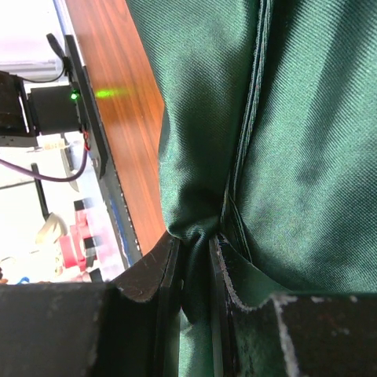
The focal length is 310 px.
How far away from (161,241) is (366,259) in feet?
0.231

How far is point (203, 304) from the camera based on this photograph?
0.120 meters

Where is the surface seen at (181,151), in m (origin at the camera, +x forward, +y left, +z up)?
(0.114, 0.002, 0.014)

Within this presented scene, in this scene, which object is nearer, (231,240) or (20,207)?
(231,240)

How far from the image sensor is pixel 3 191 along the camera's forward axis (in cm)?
235.5

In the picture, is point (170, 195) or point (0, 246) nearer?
point (170, 195)

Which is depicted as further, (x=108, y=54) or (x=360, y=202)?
(x=108, y=54)

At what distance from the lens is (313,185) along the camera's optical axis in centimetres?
9.2

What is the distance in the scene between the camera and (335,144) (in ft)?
0.268

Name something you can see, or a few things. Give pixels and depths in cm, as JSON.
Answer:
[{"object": "cloth", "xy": [335, 141], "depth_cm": 8.2}]

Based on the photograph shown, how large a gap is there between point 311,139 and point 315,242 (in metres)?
0.032

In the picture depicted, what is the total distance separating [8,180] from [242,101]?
264.5 centimetres

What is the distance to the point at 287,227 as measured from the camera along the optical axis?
10.5cm

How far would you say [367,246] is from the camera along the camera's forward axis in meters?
0.081

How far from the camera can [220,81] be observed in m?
0.102

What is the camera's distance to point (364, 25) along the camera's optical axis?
67 millimetres

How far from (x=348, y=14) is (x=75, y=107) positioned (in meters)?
0.398

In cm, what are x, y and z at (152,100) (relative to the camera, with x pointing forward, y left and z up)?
(20.4, 2.4, 5.8)
